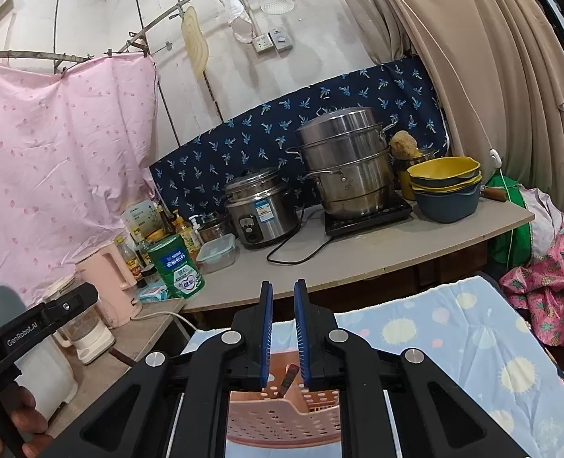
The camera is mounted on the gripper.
Q: Is the surface at (362, 357) nearer than 10 cm to the camera or not? Reply YES or NO.
A: YES.
Q: How far does the surface at (294, 259) sit from the surface at (362, 357)? No need to be exact.
A: About 67 cm apart.
Q: Along the viewing direction, how far away is the surface at (417, 152)? No need to be exact.
A: Around 76 cm.
